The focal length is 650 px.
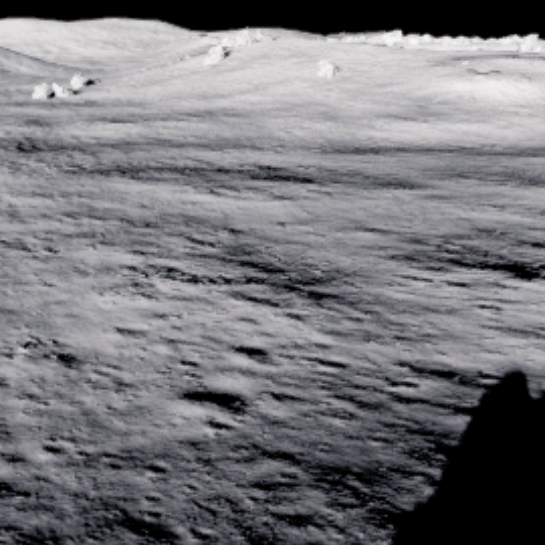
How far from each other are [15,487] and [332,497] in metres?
5.71

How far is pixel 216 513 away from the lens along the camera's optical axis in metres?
10.2

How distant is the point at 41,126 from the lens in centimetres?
7465

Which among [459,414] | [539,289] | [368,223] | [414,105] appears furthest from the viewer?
[414,105]

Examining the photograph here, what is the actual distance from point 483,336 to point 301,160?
37.2 m

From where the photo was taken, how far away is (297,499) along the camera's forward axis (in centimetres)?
1069

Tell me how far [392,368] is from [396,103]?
2957 inches

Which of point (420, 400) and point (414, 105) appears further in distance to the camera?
point (414, 105)

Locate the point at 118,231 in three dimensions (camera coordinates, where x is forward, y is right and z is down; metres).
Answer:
(30.41, -7.26, -1.82)

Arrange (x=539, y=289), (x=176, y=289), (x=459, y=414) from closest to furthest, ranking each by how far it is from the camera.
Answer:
1. (x=459, y=414)
2. (x=176, y=289)
3. (x=539, y=289)

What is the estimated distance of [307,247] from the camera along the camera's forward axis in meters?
28.8

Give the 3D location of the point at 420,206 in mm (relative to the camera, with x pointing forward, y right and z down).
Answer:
(38063, 7988, -3291)

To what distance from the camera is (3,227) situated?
3036 centimetres

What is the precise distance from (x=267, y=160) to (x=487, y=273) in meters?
30.9

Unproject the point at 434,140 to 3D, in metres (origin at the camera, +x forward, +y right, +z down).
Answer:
(69.14, 15.53, -12.26)

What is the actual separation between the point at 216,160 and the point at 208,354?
3795cm

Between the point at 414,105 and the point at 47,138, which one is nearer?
the point at 47,138

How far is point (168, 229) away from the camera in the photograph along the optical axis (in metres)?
31.1

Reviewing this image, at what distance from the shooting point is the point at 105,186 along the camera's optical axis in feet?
135

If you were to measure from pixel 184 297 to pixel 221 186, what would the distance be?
843 inches

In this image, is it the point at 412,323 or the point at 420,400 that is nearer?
the point at 420,400

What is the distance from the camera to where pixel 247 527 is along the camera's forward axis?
32.3ft

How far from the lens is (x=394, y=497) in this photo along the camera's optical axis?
1083cm
